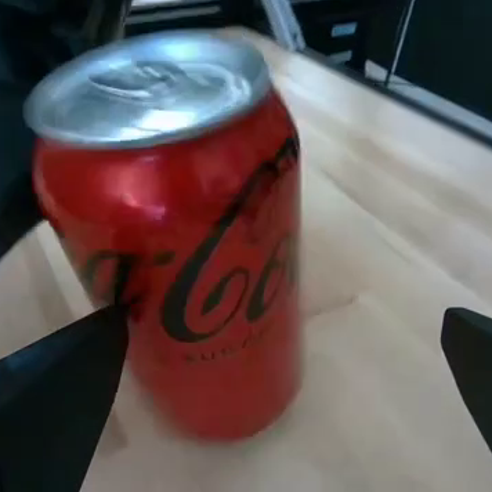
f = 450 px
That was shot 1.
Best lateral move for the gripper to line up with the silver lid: left.
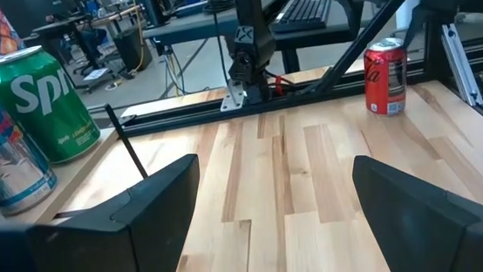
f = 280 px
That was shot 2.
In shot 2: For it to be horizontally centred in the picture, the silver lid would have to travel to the left.
